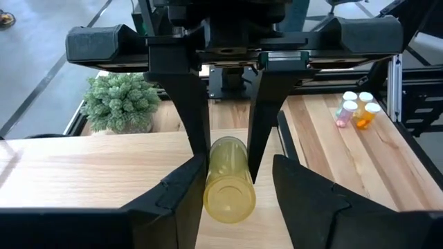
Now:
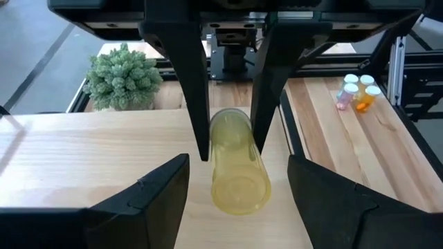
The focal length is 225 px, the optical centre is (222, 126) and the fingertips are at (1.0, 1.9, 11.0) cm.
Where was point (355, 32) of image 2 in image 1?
[344, 64]
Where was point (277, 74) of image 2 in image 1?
[267, 112]
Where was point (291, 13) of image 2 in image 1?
[281, 54]
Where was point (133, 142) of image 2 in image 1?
[131, 167]
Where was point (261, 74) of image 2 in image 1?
[255, 108]
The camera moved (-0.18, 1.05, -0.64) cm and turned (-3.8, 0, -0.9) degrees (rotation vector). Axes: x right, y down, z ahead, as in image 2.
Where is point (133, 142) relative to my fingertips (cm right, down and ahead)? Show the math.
Same point in image 1: (131, 167)
Lens distortion: small
With the camera's turn undone = (131, 167) rotated by (3.8, 0, 0.9) degrees = (131, 150)
Parallax in y = 150 - 142 = 8 px, too small to triangulate
Depth ~ 28.7 cm
Right of the camera = (x - centre x) * depth / focal length = (133 - 222) * 28.7 / 225 = -11.4 cm
Down from the camera = (y - centre y) * depth / focal length = (142 - 126) * 28.7 / 225 = 2.0 cm
Offset = (right, down, depth) - fingertips = (-11.4, 2.0, 28.7) - (1.0, 1.9, 11.0) = (-12.4, 0.1, 17.7) cm
Between the fingers? no
